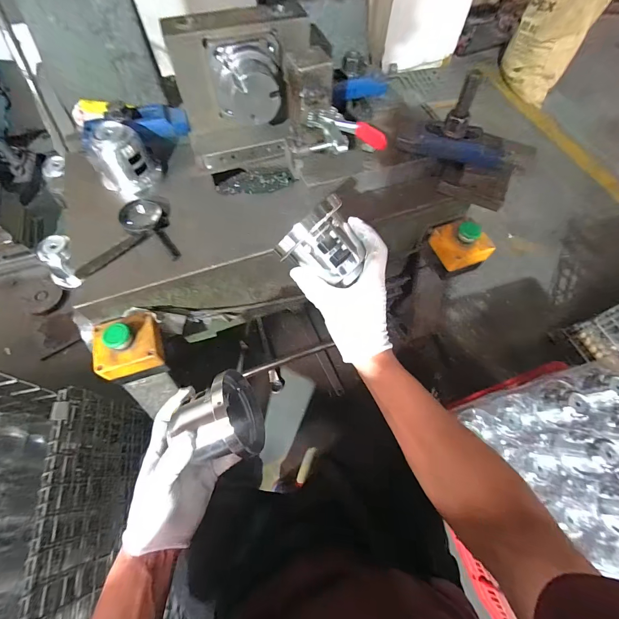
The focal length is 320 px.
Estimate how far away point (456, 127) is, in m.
0.431
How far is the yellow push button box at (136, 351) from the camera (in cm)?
44.6
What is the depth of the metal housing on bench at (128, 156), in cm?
48.2
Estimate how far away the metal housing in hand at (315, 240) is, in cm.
35.0
